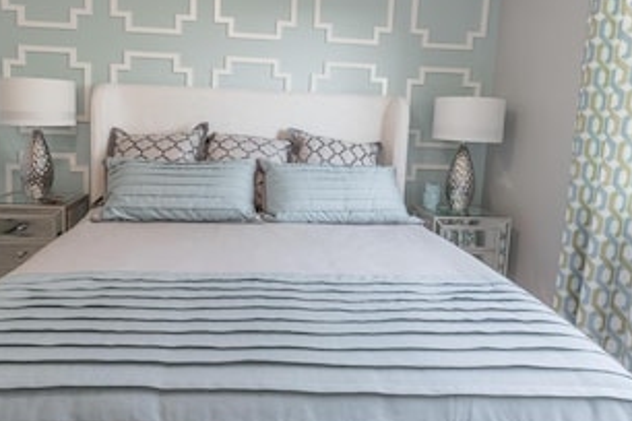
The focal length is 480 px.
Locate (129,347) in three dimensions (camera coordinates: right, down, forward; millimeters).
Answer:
(-424, 298, 1083)

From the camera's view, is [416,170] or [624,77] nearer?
[624,77]

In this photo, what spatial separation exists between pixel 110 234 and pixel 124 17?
5.02 ft

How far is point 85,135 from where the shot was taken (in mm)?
2904

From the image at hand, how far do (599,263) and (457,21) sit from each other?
174 cm

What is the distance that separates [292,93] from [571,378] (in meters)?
2.22

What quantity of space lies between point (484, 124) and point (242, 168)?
143cm

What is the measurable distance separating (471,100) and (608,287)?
1.18m

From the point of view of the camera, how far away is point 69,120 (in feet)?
8.63

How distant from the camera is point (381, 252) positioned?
1.98 m

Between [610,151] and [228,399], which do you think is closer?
[228,399]

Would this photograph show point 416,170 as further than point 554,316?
Yes

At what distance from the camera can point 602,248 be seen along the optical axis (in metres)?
2.18

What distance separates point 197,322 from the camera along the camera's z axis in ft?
4.06

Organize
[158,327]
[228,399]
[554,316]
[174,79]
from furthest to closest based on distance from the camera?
1. [174,79]
2. [554,316]
3. [158,327]
4. [228,399]

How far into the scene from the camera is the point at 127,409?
915 mm

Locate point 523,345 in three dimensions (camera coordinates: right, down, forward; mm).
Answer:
(485, 308, 1245)

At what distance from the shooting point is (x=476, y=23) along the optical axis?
312 centimetres

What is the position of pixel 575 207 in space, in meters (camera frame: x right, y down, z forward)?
(1.18, -0.04, 2.34)

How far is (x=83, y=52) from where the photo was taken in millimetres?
2767

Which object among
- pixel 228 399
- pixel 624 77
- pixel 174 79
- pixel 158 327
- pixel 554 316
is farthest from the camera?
pixel 174 79

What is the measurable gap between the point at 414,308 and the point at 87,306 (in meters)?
0.90

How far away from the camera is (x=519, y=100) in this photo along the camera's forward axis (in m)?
2.98
